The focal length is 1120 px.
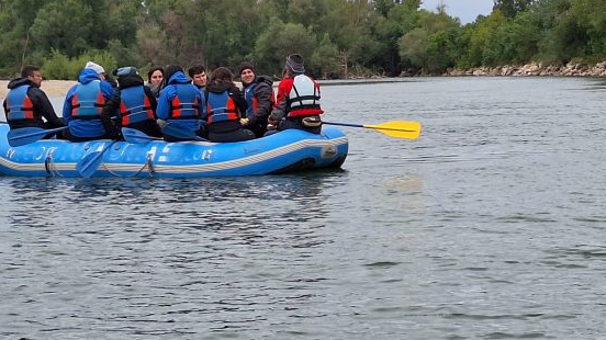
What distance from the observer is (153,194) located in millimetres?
15519

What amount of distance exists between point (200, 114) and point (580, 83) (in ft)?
175

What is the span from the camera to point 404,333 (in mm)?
7562

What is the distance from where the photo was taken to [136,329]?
7897 mm

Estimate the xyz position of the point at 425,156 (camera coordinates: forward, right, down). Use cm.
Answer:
(2071, 227, -26)

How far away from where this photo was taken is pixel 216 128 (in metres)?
17.2

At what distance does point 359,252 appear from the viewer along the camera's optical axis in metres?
10.7

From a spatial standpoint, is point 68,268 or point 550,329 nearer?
point 550,329

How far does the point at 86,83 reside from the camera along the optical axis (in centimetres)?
1768

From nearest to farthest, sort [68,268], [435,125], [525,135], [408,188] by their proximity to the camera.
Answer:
1. [68,268]
2. [408,188]
3. [525,135]
4. [435,125]

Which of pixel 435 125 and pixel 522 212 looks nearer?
pixel 522 212

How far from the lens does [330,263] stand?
10.1m

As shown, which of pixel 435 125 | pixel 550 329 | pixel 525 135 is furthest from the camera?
pixel 435 125

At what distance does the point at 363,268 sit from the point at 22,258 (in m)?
3.41

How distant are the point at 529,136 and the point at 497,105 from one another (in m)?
17.5

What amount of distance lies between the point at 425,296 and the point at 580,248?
2514mm

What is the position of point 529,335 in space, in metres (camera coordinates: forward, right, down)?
(7.45, 1.50, 1.10)

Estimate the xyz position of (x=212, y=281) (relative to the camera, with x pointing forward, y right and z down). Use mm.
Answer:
(9466, -767, 942)

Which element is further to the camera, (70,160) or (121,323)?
(70,160)

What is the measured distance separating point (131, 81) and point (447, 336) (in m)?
10.9

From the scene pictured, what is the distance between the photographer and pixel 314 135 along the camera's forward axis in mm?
16931

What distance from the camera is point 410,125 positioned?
1962cm

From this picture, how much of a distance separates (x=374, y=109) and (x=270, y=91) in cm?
2494
